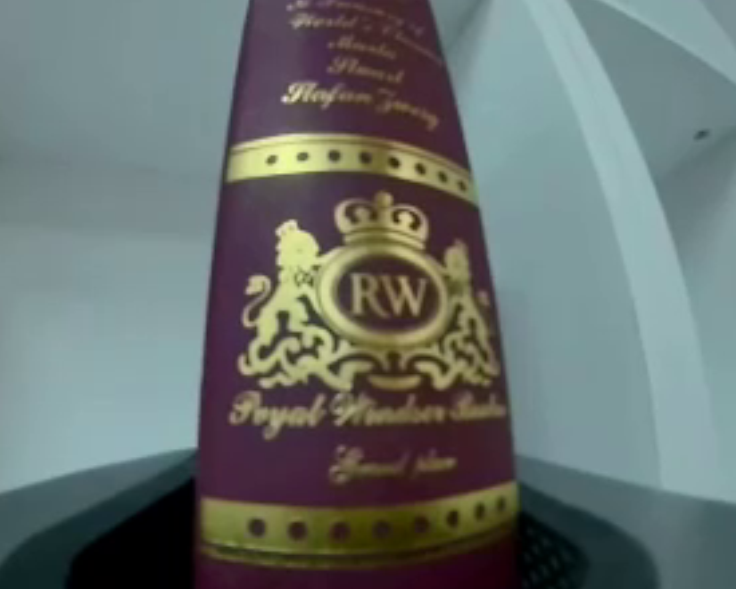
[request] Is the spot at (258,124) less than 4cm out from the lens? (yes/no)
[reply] No.
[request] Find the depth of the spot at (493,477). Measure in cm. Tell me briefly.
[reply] Maybe 7.0cm.
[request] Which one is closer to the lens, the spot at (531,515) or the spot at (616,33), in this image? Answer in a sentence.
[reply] That would be the spot at (531,515).
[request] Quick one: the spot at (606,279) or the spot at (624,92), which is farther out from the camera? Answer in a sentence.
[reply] It's the spot at (624,92).
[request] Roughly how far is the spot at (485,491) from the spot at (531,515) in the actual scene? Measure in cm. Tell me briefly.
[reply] Straight line: 1.4cm.
